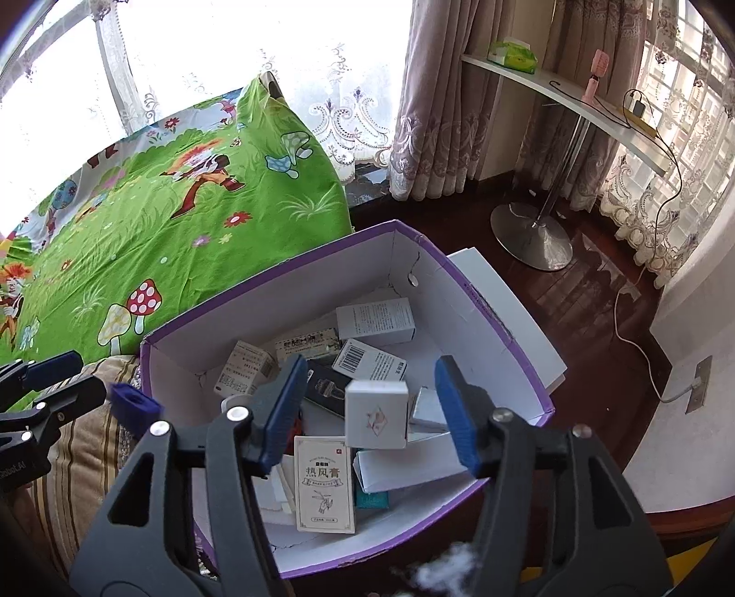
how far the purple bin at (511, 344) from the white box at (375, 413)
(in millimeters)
~139 mm.
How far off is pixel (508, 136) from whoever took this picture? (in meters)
~1.092 m.
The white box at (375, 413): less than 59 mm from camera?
Nope.
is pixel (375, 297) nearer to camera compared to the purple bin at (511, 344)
Nope.
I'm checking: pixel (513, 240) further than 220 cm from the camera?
Nope.
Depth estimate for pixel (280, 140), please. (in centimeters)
~35.5 cm.
